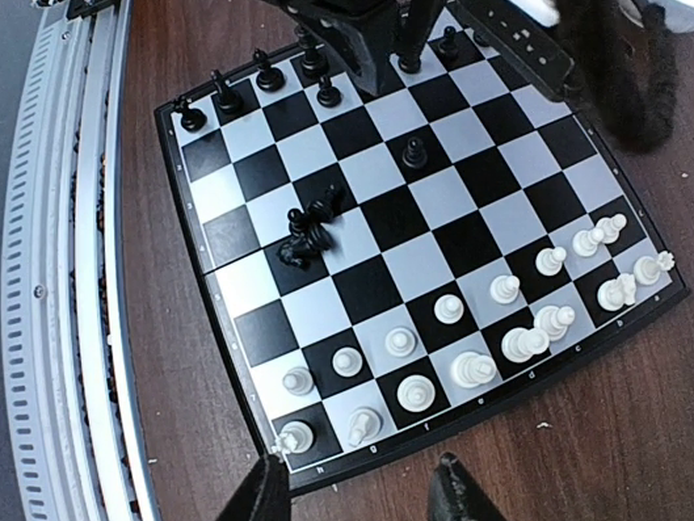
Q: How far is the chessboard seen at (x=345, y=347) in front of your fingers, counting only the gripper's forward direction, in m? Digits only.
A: 0.133
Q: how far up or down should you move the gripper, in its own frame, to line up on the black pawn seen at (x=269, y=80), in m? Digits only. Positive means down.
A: -0.068
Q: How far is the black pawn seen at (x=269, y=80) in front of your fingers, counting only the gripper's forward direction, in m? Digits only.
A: 0.245
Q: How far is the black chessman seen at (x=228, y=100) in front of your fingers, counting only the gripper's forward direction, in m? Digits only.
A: 0.242
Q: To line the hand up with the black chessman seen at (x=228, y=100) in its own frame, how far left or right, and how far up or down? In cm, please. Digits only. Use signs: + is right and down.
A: [-8.7, -5.6]
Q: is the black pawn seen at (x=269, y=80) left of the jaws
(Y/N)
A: Y
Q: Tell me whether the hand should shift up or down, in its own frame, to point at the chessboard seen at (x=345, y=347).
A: down
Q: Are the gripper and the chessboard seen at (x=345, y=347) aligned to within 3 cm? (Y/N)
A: N
